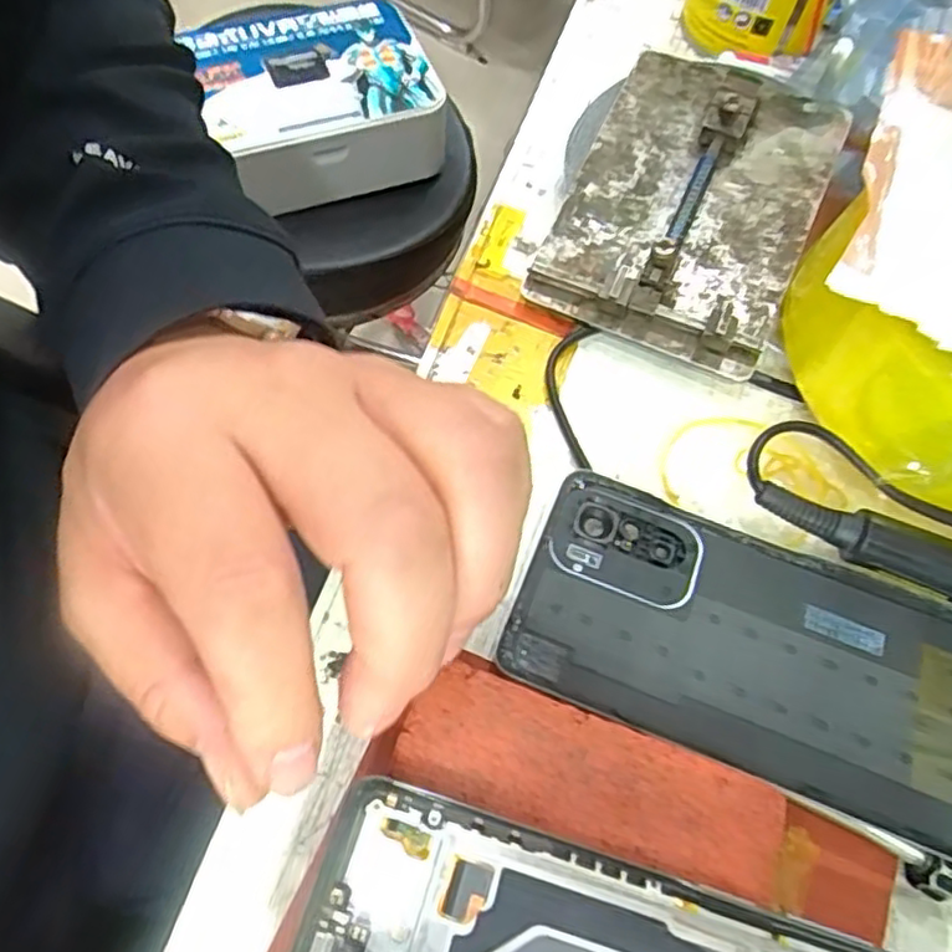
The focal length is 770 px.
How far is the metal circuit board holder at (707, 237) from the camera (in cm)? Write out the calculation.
Edges: (740, 69), (634, 342)
Physical size: about 11.3 cm
Apparent size = sqrt((740 - 634)^2 + (342 - 69)^2) = 293 px
Distance = focal length * physical size / apparent size = 770 * 11.3 / 293 = 29.7 cm
